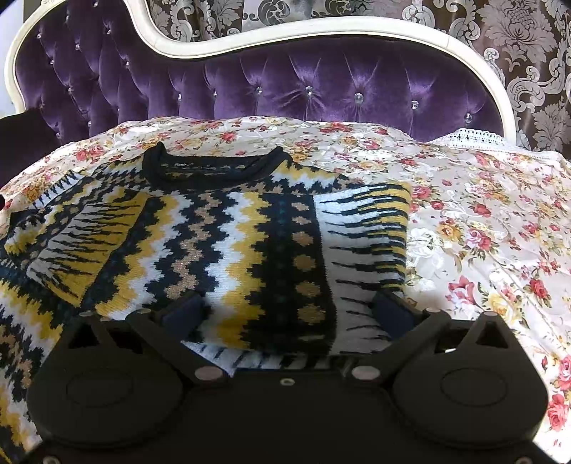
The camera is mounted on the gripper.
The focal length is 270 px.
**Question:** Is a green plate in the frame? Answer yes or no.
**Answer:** no

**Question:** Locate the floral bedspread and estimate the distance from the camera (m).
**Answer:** (481,221), 0.201 m

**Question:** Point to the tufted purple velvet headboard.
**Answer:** (321,81)

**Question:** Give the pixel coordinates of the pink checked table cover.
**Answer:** This image doesn't seem to have a pink checked table cover in it.

